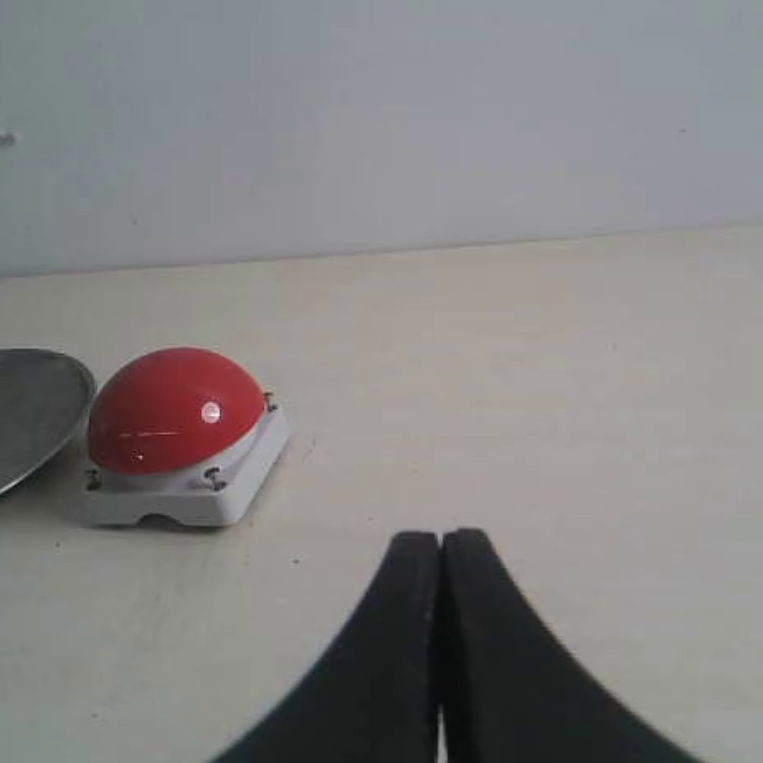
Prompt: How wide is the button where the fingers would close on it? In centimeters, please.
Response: About 10.2 centimetres, judging by the image.

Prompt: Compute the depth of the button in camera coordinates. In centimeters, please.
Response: Maybe 40.1 centimetres.

